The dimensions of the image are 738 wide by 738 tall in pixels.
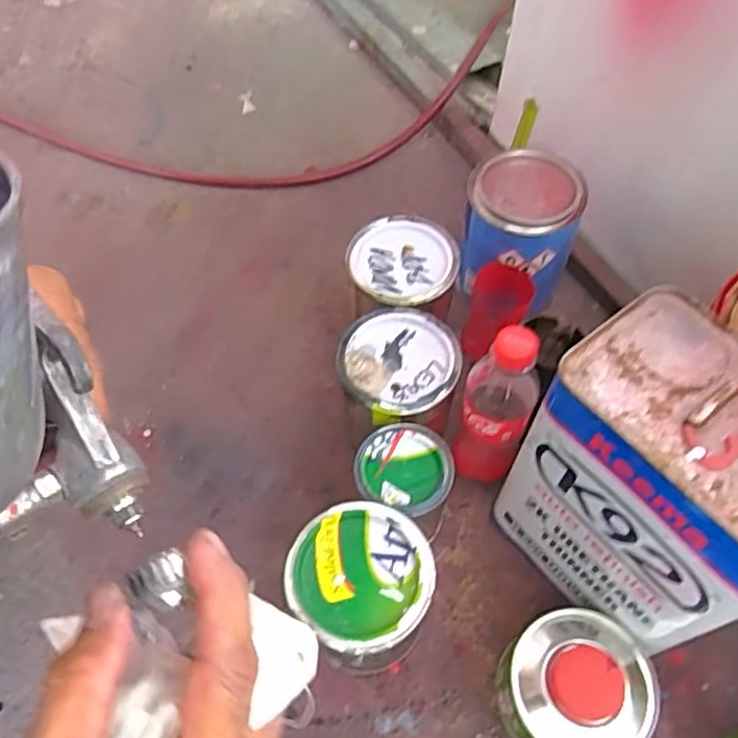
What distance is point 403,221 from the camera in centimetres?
63.2

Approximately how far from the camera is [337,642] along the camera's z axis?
430 millimetres

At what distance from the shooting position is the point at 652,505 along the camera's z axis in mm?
373

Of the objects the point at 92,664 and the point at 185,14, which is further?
the point at 185,14

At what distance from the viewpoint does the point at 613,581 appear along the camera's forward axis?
458mm

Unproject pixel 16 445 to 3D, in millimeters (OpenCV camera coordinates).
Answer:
(-98, 21, 183)

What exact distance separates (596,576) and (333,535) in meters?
0.193

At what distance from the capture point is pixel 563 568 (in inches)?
20.10

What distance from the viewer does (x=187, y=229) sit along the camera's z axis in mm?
781

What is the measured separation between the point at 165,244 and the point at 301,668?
62.0cm

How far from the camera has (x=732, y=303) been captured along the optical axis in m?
0.460

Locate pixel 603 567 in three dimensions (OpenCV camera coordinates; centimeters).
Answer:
(16.2, 13.8, 45.6)

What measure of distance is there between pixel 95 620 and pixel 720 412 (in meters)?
0.330

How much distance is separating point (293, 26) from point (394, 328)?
0.672 metres

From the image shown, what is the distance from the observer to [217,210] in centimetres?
79.7

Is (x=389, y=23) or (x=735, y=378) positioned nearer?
(x=735, y=378)

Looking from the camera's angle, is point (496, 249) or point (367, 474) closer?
point (367, 474)

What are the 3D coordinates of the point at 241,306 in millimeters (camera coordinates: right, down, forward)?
(-139, -67, 716)

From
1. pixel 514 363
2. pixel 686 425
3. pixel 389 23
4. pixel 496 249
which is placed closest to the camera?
pixel 686 425

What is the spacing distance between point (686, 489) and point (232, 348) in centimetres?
46.3

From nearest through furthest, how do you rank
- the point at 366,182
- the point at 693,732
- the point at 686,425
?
the point at 686,425, the point at 693,732, the point at 366,182

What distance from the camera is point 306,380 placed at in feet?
2.171

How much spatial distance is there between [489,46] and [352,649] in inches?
32.14
